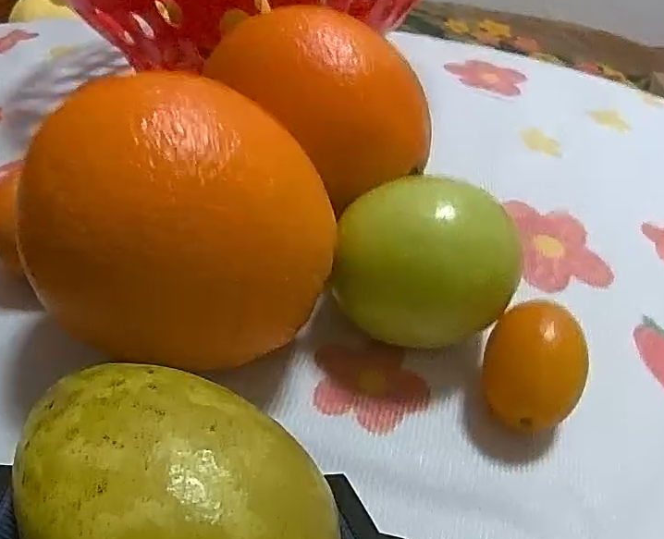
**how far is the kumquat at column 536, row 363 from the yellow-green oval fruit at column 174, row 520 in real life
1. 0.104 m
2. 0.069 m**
1. 0.104 m

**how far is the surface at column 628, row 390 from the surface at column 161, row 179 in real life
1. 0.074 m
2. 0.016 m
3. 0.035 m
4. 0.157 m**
4. 0.157 m

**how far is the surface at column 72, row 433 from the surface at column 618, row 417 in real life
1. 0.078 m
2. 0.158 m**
2. 0.158 m

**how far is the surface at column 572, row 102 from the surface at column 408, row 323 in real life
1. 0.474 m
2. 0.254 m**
2. 0.254 m

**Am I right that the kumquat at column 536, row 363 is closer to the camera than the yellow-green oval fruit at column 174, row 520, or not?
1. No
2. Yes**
1. No

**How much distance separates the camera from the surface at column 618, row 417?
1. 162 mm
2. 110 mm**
1. 162 mm

